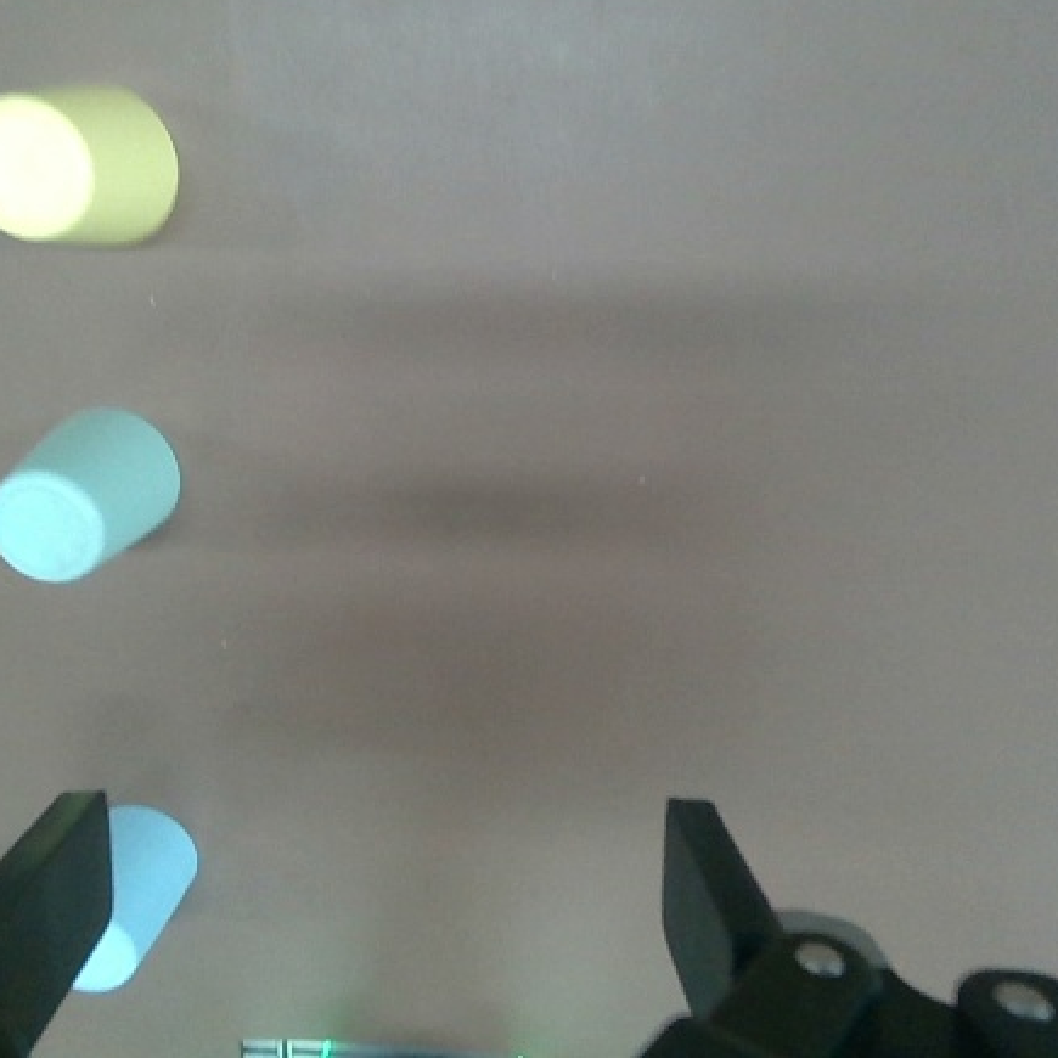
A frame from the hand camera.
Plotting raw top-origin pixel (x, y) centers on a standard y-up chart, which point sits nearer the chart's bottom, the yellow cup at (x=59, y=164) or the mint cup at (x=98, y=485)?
the yellow cup

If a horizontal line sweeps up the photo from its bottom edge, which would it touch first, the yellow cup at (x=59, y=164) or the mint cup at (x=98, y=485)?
the mint cup

